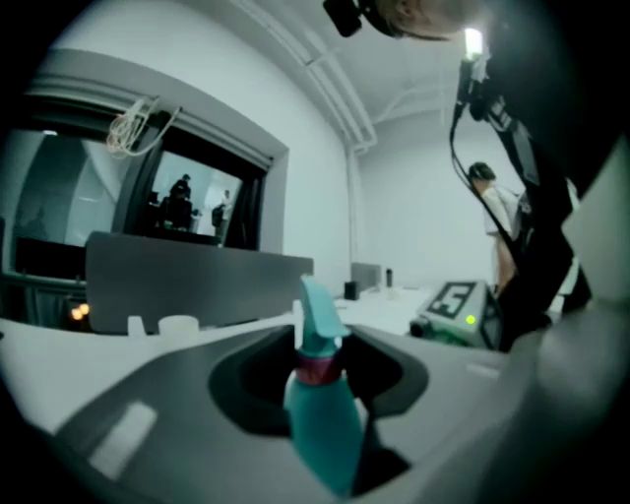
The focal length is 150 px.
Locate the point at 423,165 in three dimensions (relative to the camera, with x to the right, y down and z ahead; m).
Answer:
(1.417, -1.140, 1.538)

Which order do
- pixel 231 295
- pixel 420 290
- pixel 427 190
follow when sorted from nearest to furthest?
pixel 231 295, pixel 420 290, pixel 427 190

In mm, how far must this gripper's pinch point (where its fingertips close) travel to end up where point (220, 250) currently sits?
404

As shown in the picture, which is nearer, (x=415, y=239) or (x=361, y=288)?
(x=361, y=288)

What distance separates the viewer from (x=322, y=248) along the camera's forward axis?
3.919ft

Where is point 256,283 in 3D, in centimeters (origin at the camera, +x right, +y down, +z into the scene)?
(-20.2, 10.8, 47.9)

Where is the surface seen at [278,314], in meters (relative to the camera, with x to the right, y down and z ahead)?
(-0.148, 0.244, 0.547)

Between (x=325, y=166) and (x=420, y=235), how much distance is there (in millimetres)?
1338

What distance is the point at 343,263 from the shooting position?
1.54 meters

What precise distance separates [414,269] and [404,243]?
1.099 ft

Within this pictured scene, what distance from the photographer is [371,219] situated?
1.91m

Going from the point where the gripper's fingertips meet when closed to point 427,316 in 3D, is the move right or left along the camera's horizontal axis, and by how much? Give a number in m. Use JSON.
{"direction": "right", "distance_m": 0.121}

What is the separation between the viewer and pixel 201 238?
1.08 metres

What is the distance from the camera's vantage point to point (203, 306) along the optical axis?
34.1cm

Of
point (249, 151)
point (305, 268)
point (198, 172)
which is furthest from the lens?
point (198, 172)

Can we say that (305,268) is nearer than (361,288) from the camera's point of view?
Yes

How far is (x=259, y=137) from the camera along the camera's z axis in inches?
30.36

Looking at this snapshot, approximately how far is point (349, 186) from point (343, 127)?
80.2 cm

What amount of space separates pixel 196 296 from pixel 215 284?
62mm

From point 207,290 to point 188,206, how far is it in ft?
3.93

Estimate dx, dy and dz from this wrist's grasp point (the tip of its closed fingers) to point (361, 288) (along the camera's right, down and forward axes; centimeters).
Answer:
(35.9, 24.0, 103.2)

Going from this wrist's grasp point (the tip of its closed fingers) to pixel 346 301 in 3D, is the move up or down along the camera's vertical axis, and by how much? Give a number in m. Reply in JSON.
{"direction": "down", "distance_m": 0.252}

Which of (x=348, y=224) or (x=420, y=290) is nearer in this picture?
(x=420, y=290)

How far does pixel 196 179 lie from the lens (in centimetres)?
99.7

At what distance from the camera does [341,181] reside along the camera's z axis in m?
1.63

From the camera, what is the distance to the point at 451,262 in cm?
133.5

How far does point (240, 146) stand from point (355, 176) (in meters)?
1.55
